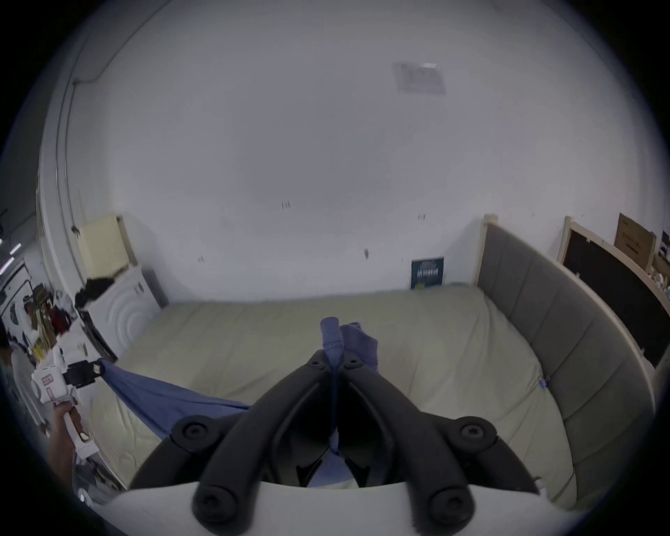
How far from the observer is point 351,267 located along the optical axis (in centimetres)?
97.5

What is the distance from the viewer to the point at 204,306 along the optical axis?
1.052 m

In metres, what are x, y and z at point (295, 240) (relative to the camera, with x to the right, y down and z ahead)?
(-0.191, -0.133, 0.936)

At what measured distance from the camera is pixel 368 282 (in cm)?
100.5

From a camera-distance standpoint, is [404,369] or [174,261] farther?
[174,261]

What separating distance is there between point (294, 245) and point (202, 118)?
85.9 cm

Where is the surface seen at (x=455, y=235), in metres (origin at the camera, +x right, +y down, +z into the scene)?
(0.589, -0.159, 0.845)

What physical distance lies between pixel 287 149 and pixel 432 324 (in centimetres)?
93.3

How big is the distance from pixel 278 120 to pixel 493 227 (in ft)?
3.467

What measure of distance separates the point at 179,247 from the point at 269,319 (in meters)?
0.812

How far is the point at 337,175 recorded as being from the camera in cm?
78.0

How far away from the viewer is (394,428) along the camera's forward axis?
0.047 m

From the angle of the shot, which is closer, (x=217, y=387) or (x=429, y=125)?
(x=217, y=387)

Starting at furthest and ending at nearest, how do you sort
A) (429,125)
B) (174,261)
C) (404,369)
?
(174,261)
(429,125)
(404,369)

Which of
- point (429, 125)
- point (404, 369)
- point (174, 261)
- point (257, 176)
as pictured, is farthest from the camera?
point (174, 261)

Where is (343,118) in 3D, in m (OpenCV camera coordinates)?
(0.033, -0.613, 0.660)

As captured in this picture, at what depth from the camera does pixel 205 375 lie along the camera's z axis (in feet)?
1.937

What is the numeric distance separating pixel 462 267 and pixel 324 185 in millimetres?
818

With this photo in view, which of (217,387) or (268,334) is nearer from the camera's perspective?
(217,387)

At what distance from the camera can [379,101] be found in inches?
23.94

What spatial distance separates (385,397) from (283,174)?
897 millimetres

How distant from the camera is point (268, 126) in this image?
0.692 m

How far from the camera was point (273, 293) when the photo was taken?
1.093 m
